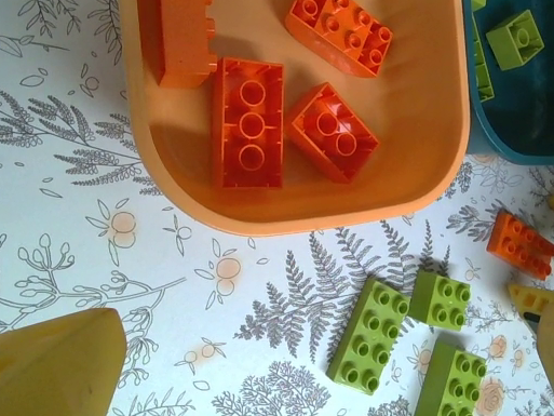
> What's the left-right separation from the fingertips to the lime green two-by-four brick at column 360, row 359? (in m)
Close to 0.019 m right.
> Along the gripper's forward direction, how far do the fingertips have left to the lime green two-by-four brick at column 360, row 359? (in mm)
Still 107 mm.
